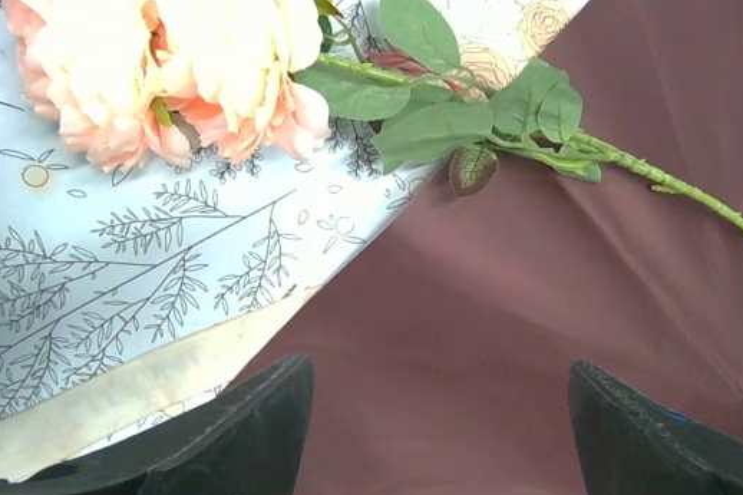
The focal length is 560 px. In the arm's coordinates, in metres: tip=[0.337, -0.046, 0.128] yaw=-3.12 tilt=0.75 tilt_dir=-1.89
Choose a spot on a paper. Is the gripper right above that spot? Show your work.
Paper: pixel (534, 326)
Spot straight below the gripper: (369, 300)
Error right in the picture ≈ 0.081 m
Error up in the picture ≈ -0.017 m
Picture right, in the arm's axes = (cos(yaw), sin(yaw)) = (cos(-3.12), sin(-3.12)) = (-1.000, -0.022)
Picture up, in the arm's axes = (-sin(yaw), cos(yaw)) = (0.022, -1.000)
Move = error right × picture right + error up × picture up = 0.081 × (-1.000, -0.022) + (-0.017) × (0.022, -1.000) = (-0.081, 0.015) m
Target = tip + move = (0.337, -0.046) + (-0.081, 0.015) = (0.256, -0.031) m
Distance to move = √((-0.081)² + 0.015²) = 0.082 m
Lined up (within 0.02 m)? 0.082 ≥ 0.02, so no
